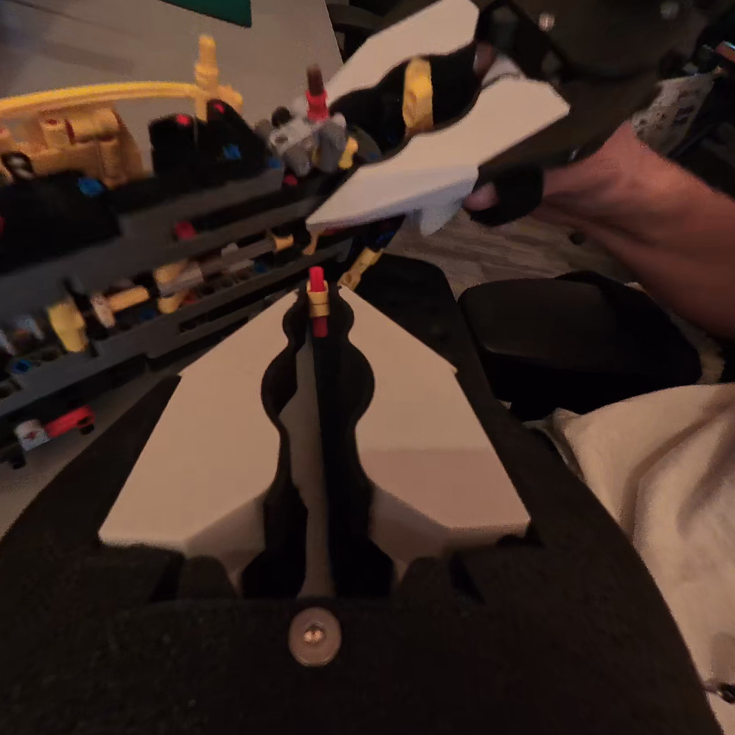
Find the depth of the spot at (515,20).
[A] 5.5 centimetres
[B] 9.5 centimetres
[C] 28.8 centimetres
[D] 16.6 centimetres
D
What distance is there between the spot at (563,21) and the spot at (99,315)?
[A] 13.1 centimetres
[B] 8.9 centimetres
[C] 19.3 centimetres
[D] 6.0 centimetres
C
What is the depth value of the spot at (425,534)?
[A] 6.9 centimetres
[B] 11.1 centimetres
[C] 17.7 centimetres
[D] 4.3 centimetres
A
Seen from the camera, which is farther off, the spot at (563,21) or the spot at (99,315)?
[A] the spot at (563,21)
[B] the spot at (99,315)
A
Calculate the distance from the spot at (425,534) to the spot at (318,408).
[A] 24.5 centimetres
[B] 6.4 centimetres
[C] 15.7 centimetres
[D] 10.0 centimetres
C
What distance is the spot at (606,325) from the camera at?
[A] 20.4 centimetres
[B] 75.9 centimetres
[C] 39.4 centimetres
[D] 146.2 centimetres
C
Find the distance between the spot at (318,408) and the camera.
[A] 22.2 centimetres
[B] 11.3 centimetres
A
